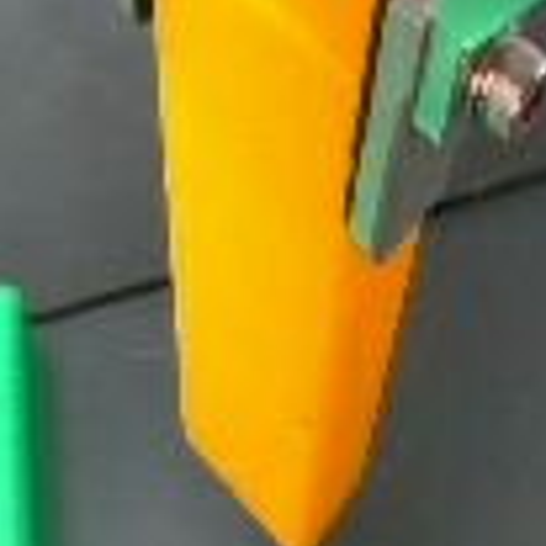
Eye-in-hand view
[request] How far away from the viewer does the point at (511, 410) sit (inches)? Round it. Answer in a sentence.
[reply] The range from the camera to the point at (511, 410) is 15 inches.
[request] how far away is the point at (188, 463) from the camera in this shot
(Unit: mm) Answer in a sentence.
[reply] From the viewpoint of this photo, the point at (188, 463) is 379 millimeters away.
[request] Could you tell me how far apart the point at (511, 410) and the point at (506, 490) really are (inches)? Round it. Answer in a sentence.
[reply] As the crow flies, the point at (511, 410) to the point at (506, 490) is 1 inch.
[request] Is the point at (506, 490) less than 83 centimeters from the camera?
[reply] Yes.
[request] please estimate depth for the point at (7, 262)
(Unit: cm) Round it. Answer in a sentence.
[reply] The camera sees the point at (7, 262) at a depth of 41 centimeters.
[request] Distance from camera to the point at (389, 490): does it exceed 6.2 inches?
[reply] Yes.
